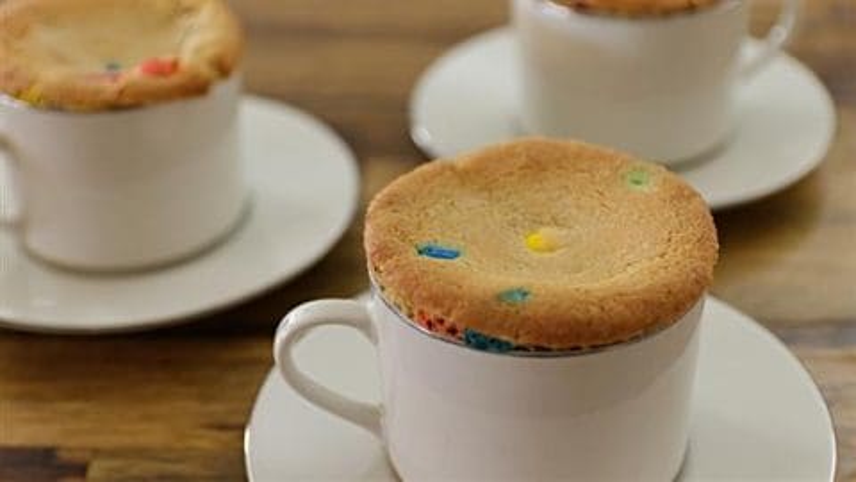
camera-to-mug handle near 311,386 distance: 23.4 inches.
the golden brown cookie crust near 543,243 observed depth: 22.7 inches.
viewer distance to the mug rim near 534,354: 21.3 inches.
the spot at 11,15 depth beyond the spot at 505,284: 5.6 inches.
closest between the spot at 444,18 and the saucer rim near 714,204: The saucer rim near 714,204.
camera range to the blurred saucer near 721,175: 28.7 inches.
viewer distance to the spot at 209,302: 26.4 inches.
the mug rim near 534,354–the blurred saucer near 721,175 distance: 8.1 inches.
